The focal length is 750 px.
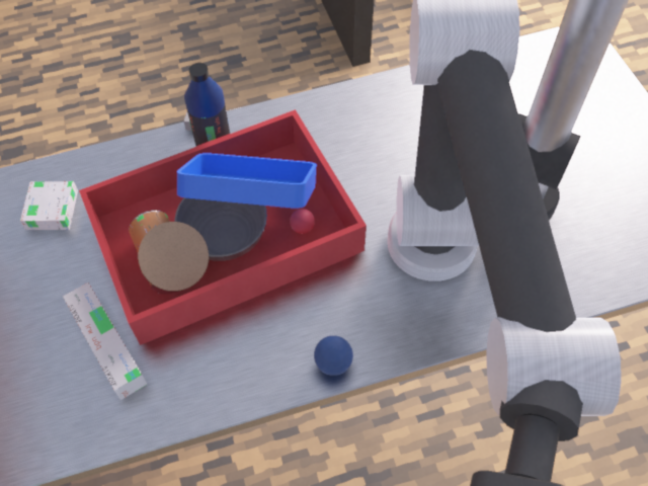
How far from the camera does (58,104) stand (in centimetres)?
254.3

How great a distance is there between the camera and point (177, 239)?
110.9cm

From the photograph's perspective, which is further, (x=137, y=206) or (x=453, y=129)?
(x=137, y=206)

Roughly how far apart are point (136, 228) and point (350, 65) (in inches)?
64.50

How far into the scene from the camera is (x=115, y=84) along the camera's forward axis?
259.0 centimetres

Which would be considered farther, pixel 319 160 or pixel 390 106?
pixel 390 106

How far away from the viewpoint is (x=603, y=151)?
130.0cm

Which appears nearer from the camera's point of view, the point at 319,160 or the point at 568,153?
the point at 568,153

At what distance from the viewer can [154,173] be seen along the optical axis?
1210 millimetres

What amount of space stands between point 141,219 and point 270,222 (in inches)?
8.28

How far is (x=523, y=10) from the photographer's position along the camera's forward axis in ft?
9.054

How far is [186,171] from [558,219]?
0.601 m

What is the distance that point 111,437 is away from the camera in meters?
1.039

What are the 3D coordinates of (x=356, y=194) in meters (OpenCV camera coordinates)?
(0.055, -0.081, 1.256)

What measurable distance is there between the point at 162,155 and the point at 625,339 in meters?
1.407

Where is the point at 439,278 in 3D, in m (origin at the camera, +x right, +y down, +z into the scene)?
(0.178, 0.055, 1.159)

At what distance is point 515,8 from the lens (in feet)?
2.888
